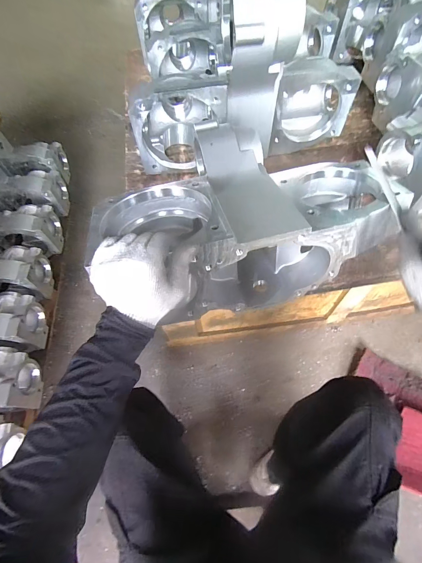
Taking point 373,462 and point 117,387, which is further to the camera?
point 373,462

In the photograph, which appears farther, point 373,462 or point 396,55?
point 396,55

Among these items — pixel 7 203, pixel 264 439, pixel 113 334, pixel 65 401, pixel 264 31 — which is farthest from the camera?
pixel 7 203

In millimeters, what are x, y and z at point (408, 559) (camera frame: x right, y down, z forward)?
(508, 714, 744)

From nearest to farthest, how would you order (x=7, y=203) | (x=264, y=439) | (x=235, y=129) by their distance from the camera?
(x=235, y=129) < (x=264, y=439) < (x=7, y=203)

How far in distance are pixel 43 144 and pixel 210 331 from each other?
0.945 meters

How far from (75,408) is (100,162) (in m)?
1.523

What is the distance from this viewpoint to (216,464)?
0.849 metres

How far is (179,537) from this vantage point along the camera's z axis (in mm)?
422

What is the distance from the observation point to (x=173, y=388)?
953mm

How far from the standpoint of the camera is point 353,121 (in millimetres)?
752

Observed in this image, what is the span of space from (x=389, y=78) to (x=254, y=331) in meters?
0.772

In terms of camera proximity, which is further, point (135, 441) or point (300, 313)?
point (300, 313)

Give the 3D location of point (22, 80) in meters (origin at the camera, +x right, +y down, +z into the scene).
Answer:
(-0.991, -1.057, 1.523)

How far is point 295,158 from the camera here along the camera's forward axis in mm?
705

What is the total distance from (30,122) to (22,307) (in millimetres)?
1235

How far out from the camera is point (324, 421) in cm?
49.9

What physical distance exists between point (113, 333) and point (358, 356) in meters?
0.872

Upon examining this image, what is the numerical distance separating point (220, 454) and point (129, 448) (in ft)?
1.647

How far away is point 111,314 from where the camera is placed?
1.151ft

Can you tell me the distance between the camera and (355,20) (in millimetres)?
860

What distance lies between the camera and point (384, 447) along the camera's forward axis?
461 mm

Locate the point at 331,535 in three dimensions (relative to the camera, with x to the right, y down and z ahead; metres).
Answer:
(0.169, 0.354, 0.405)
